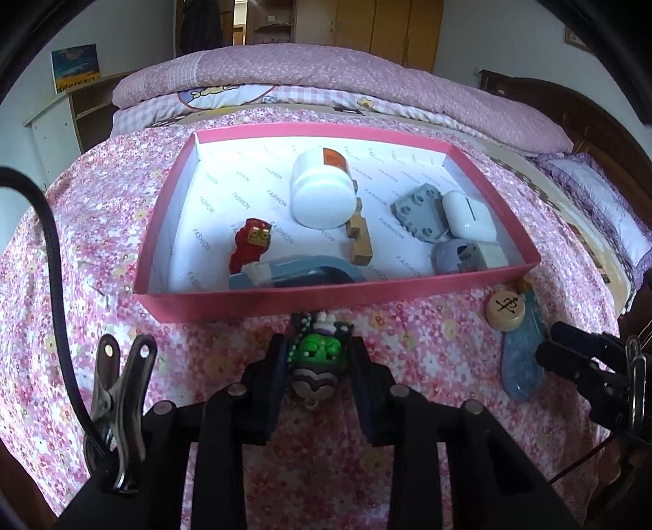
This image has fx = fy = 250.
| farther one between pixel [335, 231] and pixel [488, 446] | pixel [335, 231] |
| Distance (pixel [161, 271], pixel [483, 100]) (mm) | 1144 |
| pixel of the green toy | [320, 350] |
